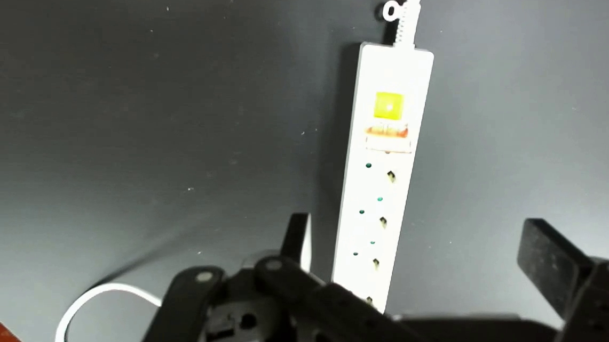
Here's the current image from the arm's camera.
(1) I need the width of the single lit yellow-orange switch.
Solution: roughly 2.0cm
